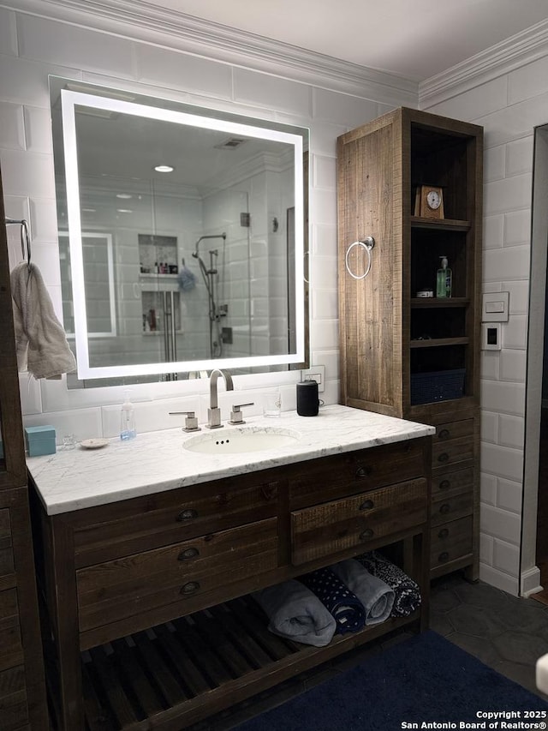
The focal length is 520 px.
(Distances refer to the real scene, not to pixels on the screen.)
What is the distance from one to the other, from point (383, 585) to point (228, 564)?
0.76m

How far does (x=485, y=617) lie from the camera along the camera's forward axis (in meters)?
2.28

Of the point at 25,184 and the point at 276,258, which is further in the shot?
the point at 276,258

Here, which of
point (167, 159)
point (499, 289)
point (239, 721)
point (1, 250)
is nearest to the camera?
point (1, 250)

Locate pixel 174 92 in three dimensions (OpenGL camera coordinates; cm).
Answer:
(-40, 109, -207)

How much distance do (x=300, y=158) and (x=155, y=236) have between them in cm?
81

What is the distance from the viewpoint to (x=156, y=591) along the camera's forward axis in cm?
152

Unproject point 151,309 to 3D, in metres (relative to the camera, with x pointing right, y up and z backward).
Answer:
(-0.48, 0.22, -2.05)

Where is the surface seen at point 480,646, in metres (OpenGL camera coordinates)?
(0.83, -1.12, -2.08)

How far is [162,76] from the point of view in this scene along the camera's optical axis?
2.04m

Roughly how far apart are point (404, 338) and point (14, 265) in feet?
5.06

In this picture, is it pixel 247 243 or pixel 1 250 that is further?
pixel 247 243

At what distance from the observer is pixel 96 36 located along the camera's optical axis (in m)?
1.89

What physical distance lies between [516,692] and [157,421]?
1.63 metres

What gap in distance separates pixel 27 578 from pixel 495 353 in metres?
2.12

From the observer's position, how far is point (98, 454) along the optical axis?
1.78 meters

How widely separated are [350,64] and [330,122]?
271mm

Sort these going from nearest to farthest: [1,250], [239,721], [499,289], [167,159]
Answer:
[1,250] < [239,721] < [167,159] < [499,289]

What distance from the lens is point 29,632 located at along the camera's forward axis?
57.2 inches

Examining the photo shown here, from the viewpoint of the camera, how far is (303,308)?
2453 millimetres

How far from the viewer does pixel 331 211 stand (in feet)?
8.25

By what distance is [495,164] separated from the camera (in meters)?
2.43

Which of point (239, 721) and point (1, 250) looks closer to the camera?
point (1, 250)
